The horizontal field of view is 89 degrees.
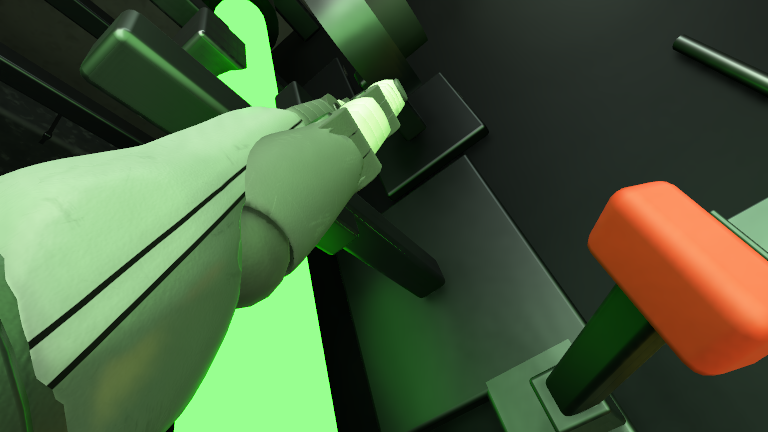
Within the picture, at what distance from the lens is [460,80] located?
1.938ft

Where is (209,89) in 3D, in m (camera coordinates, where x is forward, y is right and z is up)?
(0.214, -0.096, 0.070)

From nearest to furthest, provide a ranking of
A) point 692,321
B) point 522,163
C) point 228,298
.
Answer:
point 228,298 → point 692,321 → point 522,163

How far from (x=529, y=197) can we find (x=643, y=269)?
28.8 centimetres

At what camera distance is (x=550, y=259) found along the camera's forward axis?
0.384 metres

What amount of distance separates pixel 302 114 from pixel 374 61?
0.917 feet

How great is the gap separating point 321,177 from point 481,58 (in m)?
0.570

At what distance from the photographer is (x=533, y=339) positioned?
0.337 metres

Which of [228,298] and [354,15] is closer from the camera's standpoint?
[228,298]

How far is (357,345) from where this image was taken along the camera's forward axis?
466 mm

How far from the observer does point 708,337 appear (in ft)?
0.426

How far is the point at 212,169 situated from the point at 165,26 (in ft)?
7.977

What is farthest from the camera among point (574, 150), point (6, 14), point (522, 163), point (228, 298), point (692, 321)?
point (6, 14)

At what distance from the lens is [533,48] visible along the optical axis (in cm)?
53.5

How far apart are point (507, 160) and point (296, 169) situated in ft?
1.387

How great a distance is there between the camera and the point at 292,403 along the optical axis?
22.8 centimetres

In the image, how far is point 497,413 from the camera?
0.326 metres

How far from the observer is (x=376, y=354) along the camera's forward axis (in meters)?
0.419

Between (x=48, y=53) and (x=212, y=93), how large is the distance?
8.130ft

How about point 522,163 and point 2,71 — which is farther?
point 2,71

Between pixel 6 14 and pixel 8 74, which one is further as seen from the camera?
pixel 6 14

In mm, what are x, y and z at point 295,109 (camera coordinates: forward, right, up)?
(132, -30, 36)

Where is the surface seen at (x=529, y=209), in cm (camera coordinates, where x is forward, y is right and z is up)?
(42.3, 15.8, 0.7)
